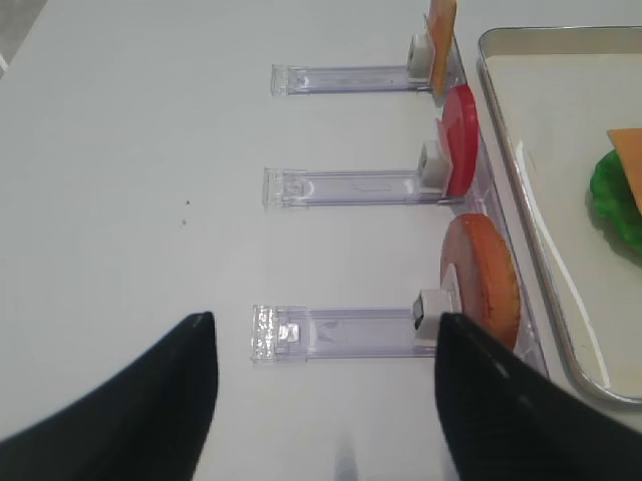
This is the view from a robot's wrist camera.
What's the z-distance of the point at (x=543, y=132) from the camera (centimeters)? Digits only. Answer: 44
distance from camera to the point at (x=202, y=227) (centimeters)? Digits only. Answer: 38
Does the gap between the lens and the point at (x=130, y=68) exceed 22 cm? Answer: yes
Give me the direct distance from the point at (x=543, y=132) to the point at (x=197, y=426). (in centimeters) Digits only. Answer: 42
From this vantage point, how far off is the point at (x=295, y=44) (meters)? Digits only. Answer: 0.52
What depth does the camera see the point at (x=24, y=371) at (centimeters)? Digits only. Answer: 32
